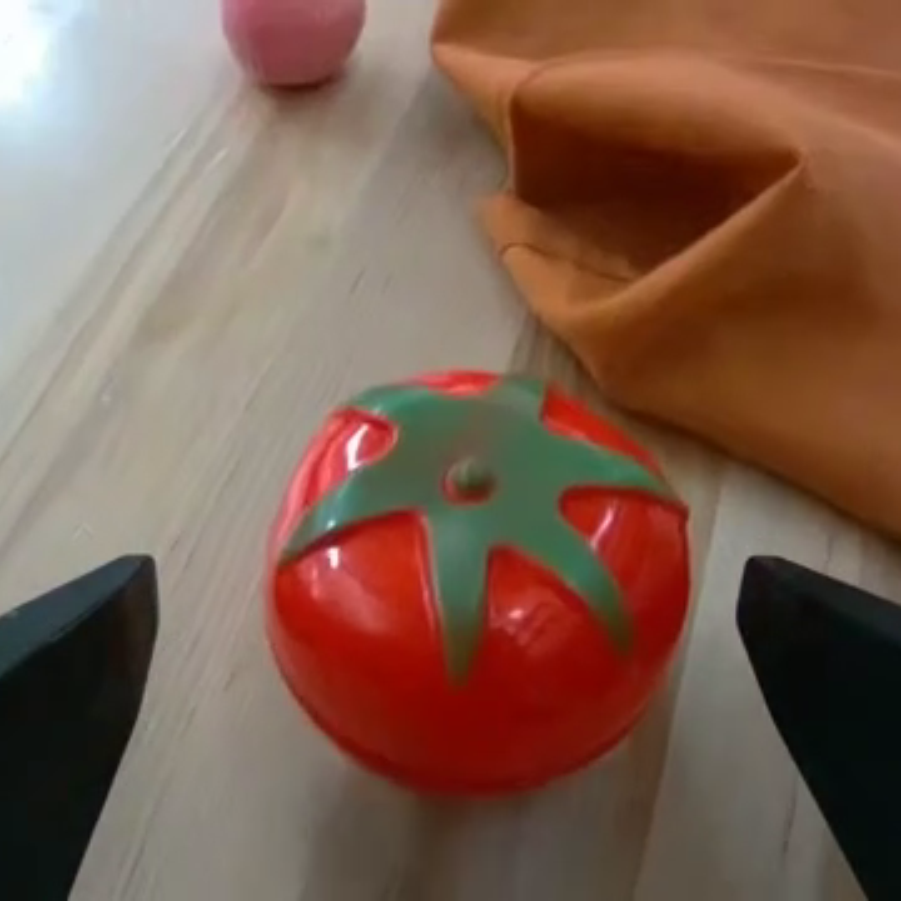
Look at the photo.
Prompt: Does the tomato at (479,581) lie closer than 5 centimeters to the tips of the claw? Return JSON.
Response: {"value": true}

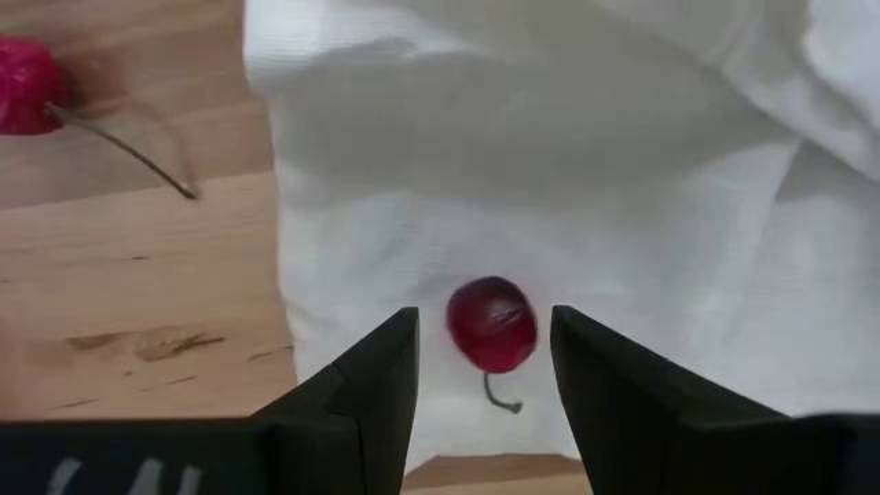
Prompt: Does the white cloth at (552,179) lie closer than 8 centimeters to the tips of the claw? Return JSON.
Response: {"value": true}

